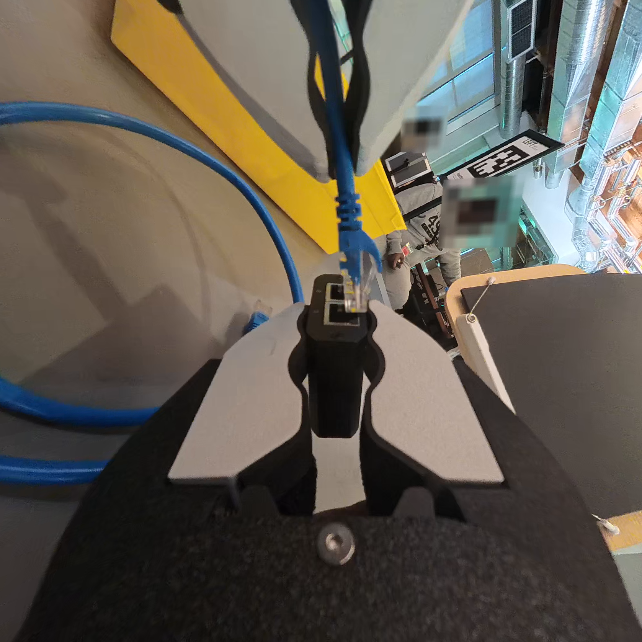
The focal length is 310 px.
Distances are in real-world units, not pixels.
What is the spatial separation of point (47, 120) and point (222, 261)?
9.7 cm

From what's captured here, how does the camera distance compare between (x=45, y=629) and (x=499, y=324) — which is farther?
(x=499, y=324)

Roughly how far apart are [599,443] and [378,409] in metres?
0.407

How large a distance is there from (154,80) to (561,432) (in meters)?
0.487

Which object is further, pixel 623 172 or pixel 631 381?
pixel 623 172

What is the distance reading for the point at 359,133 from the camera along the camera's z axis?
89 mm

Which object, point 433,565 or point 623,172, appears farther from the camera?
point 623,172

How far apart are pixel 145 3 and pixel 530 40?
6029 mm

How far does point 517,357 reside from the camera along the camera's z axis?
368 mm

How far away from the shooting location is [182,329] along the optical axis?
0.522ft

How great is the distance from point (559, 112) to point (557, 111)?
1.20 inches

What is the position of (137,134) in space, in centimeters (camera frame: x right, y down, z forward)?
(-10.4, -10.5, 18.7)

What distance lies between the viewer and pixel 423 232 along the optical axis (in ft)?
6.233

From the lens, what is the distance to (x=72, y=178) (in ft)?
0.463

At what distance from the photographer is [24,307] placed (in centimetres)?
10.7

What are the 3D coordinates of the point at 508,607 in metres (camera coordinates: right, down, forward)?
(0.026, 0.040, 0.040)

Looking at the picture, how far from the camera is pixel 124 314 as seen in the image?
0.447 ft

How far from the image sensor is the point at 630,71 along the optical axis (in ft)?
8.537

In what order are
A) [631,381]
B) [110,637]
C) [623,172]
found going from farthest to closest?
1. [623,172]
2. [631,381]
3. [110,637]

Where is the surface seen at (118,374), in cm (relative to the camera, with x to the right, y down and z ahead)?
(-7.8, 2.1, 12.3)

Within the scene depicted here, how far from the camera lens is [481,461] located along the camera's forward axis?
0.063 m

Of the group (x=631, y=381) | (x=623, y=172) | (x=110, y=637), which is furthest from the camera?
(x=623, y=172)

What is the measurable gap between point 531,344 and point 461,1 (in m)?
0.407
